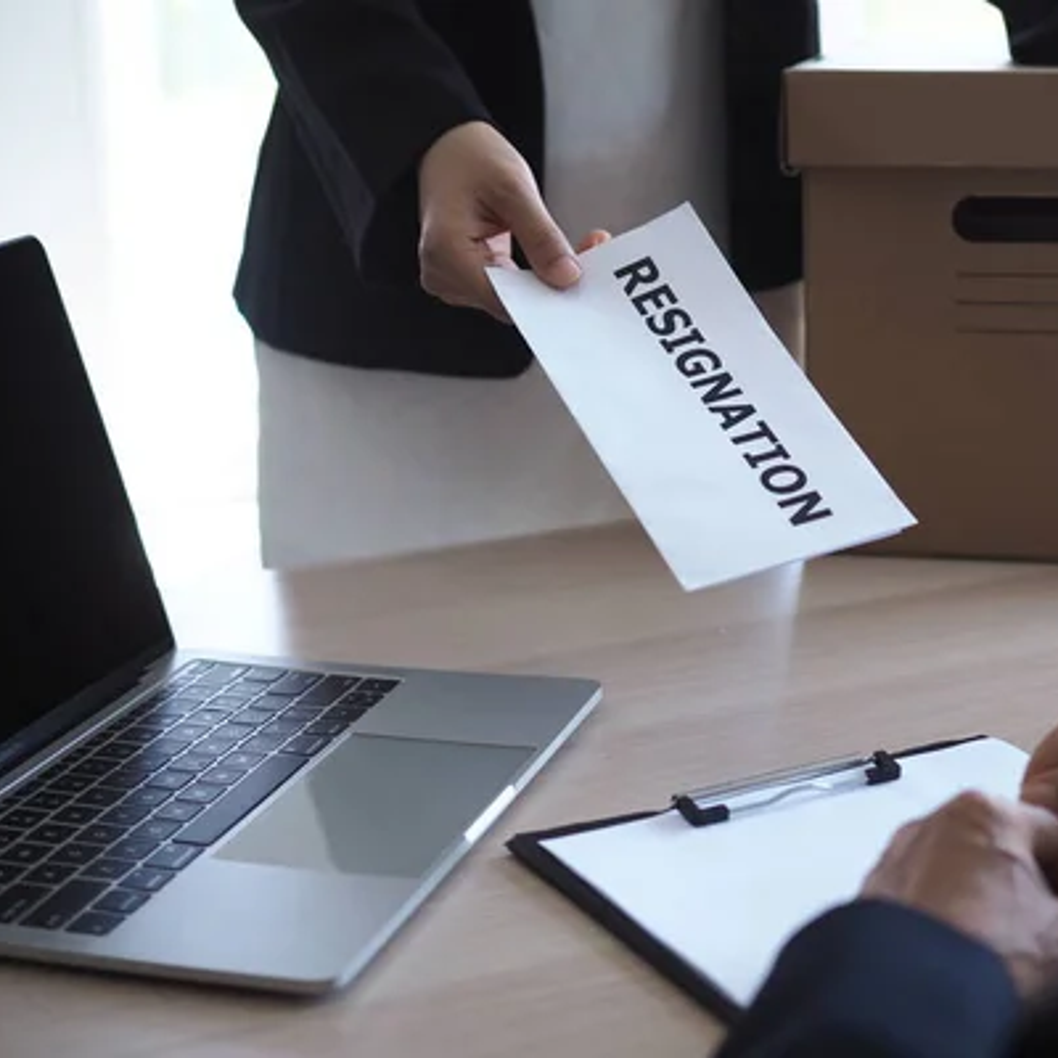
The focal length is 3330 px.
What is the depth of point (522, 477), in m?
2.151
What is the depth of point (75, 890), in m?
1.462
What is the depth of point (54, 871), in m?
1.478
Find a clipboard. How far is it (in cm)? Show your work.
Pixel: (755, 815)
Edges: (580, 911), (1014, 747)
Size in the image = √((1014 − 580)² + (911 − 747)²) = 464 px
True size ≈ 21.4 cm
Distance = focal length × true size / size in the image = 3330 × 21.4 / 464 = 153.6 cm
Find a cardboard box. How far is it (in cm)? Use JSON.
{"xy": [1046, 300], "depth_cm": 189.5}
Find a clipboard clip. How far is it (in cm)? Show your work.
Pixel: (781, 786)
Edges: (678, 810), (897, 763)
Size in the image = √((897 − 678)² + (810 − 763)²) = 224 px
True size ≈ 10.5 cm
Distance = focal length × true size / size in the image = 3330 × 10.5 / 224 = 156.1 cm
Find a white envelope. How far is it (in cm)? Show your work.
Pixel: (702, 408)
Edges: (517, 271), (829, 551)
Size in the image = √((829 − 517)² + (551 − 271)²) = 419 px
True size ≈ 21.0 cm
Distance = focal length × true size / size in the image = 3330 × 21.0 / 419 = 166.9 cm
